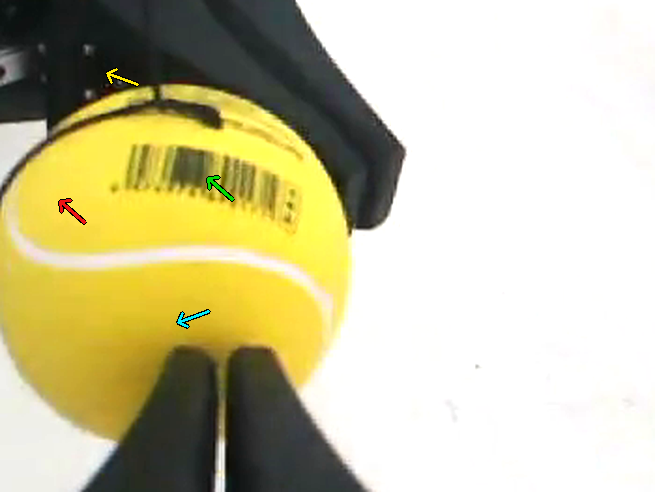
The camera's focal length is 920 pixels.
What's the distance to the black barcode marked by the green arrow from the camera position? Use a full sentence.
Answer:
The camera sees the black barcode marked by the green arrow at a depth of 122 mm.
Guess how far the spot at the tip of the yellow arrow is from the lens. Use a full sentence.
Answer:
The estimated depth of the spot at the tip of the yellow arrow from the camera is 197 mm.
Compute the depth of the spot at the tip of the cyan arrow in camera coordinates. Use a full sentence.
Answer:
The image puts the spot at the tip of the cyan arrow at a depth of 118 mm.
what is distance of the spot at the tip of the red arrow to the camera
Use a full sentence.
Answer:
The depth of the spot at the tip of the red arrow is 120 mm.
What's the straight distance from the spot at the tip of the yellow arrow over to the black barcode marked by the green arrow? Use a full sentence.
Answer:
The spot at the tip of the yellow arrow and the black barcode marked by the green arrow sit about 87 mm from each other.
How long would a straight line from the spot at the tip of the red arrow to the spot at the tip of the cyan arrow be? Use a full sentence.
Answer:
The distance of the spot at the tip of the red arrow from the spot at the tip of the cyan arrow is about 23 mm.
